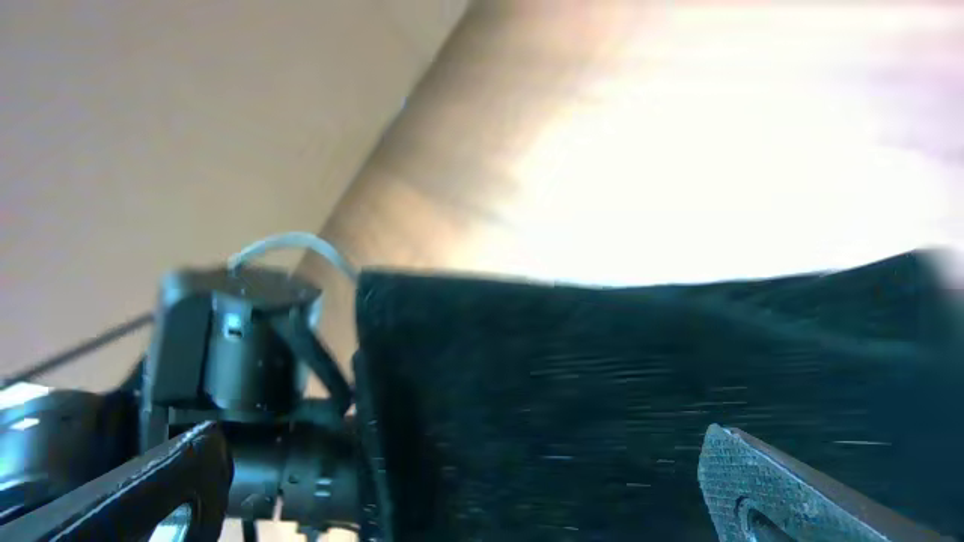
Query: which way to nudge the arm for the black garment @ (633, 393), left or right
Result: right
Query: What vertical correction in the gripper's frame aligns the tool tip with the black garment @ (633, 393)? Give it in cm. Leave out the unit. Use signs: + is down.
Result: 9.6
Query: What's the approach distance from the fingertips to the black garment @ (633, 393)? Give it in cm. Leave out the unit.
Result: 13.7
